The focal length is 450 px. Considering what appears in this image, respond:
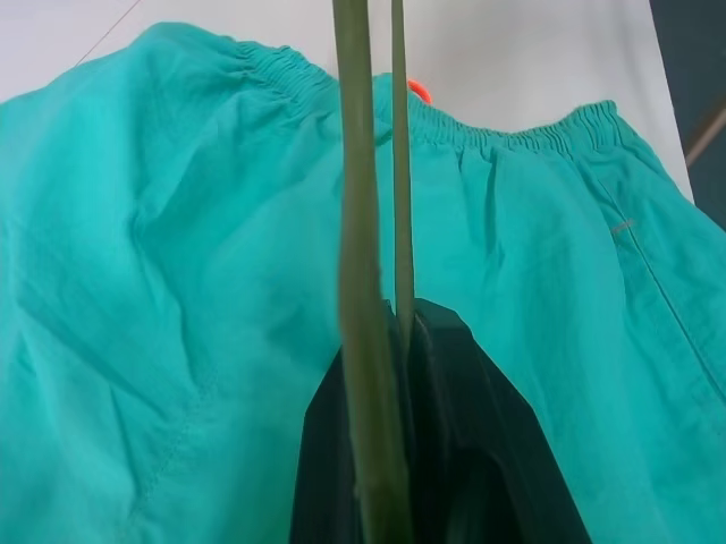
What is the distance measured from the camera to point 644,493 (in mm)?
138

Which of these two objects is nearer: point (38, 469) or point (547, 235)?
point (38, 469)

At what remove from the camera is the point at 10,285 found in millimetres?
162

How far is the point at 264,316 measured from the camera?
0.171m

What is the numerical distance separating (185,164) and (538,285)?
15.8 cm

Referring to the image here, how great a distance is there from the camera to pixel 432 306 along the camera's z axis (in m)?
0.084

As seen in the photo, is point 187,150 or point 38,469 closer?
point 38,469

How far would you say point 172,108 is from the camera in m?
0.205

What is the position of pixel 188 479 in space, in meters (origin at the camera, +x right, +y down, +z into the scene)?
(-0.056, 0.066, 0.141)

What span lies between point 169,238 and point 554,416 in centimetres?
16.4

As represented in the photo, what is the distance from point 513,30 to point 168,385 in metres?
0.329

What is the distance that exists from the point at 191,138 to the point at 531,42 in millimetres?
252

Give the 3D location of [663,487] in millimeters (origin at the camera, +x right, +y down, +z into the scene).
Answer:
(102, 73, 149)

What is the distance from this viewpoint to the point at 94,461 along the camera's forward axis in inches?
5.57

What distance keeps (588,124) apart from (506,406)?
0.682 feet

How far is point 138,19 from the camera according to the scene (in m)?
0.327

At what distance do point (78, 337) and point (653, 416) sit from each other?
214mm

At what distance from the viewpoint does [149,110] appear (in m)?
0.197

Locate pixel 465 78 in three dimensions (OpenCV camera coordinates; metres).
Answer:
(0.067, -0.129, 0.290)

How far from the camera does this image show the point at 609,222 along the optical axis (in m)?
0.208
